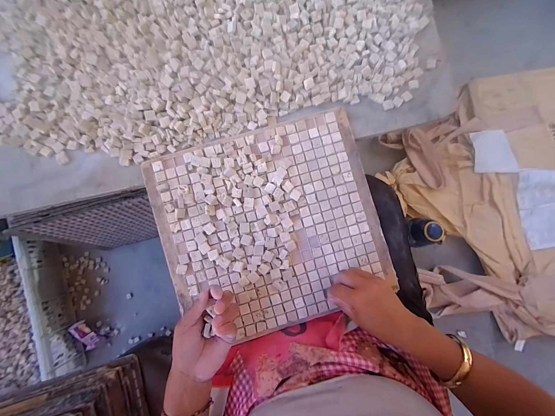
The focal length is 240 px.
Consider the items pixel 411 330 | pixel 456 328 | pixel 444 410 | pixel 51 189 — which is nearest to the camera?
pixel 411 330

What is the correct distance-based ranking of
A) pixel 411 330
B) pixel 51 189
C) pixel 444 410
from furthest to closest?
pixel 51 189 → pixel 444 410 → pixel 411 330

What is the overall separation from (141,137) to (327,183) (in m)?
0.31

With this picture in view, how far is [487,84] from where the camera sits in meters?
0.90

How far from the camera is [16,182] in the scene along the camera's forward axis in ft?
1.29

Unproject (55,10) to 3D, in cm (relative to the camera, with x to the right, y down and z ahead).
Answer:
(-37.0, -32.9, 40.9)

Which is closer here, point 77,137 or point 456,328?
point 77,137

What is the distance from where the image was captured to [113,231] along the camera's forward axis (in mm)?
716

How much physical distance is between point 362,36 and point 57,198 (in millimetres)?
572

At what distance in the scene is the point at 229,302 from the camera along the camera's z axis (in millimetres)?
324

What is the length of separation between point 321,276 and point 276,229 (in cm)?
10.6

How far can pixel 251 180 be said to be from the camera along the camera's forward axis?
0.40 m

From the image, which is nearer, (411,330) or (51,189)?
(411,330)

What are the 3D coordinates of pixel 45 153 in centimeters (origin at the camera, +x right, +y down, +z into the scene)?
(-37.6, -8.9, 39.7)

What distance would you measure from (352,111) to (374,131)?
0.168ft

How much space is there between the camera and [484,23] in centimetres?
95.6

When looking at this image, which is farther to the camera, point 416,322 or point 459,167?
point 459,167

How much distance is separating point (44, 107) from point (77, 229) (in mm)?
342

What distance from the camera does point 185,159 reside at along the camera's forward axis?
0.41m

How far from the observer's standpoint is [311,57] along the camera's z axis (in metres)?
0.40

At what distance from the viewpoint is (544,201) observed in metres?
0.90

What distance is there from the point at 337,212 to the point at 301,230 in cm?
6.5

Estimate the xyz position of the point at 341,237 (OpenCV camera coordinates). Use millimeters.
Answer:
(104, 48, 399)
